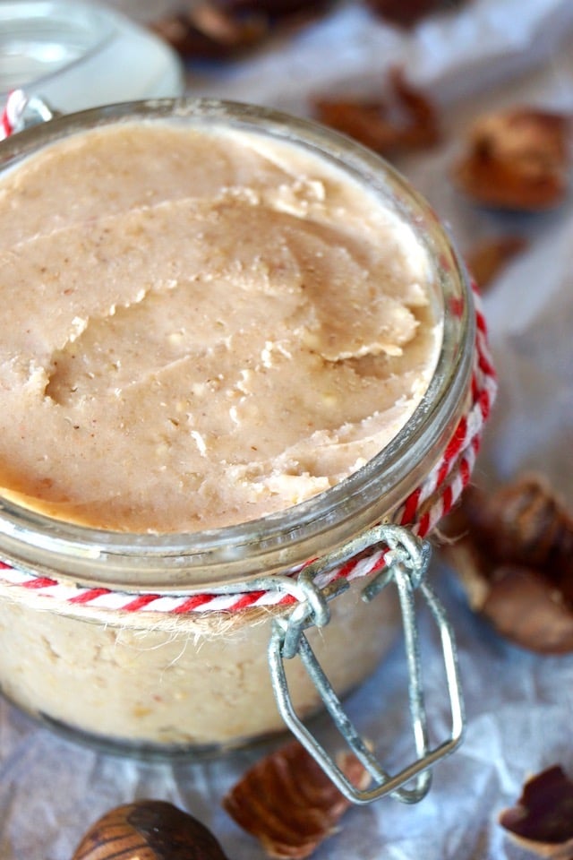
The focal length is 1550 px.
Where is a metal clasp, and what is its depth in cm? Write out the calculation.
Position in the image: (317, 613)
Edge pixels: (363, 535), (379, 795)
Apparent size = sqrt((379 - 363)^2 + (795 - 535)^2) = 260 px
Real size ≈ 4.3 cm
Depth = focal length * real size / apparent size = 1550 * 4.3 / 260 = 25.6 cm
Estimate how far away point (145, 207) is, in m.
0.289
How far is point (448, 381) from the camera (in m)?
0.267
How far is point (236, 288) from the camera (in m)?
0.279
